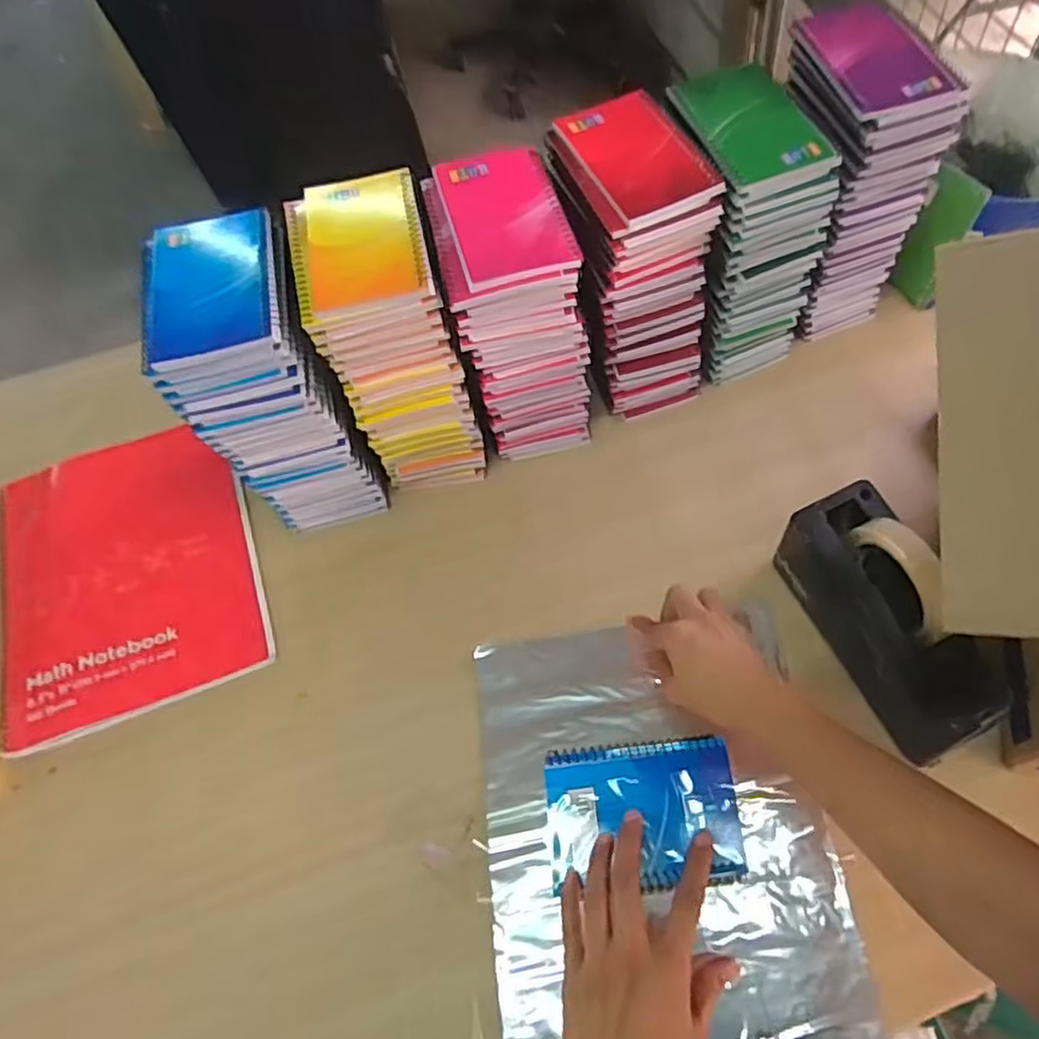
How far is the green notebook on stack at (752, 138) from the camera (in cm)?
53.7
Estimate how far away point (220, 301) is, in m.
0.47
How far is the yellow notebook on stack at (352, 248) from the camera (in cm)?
49.5
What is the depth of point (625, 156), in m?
0.52
